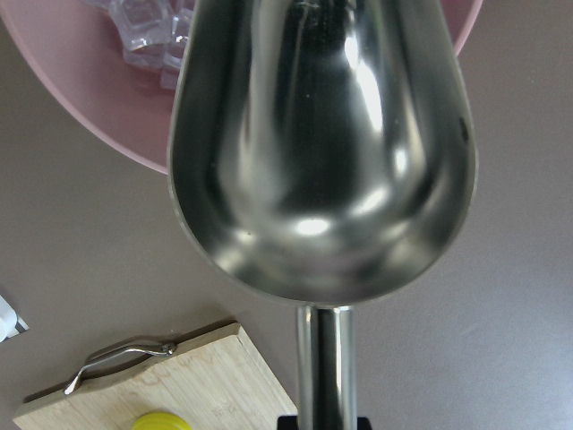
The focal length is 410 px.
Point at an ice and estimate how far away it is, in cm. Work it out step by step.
Location: (141, 21)
Endpoints: (115, 25), (171, 25)
Size in the image = 171 - 115 = 56 px
Real size: about 2.8 cm
Distance from the camera = focal length * real size / size in the image = 410 * 2.8 / 56 = 20.5 cm
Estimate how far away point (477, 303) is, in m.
0.340
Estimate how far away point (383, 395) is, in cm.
38.3
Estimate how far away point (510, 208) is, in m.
0.304
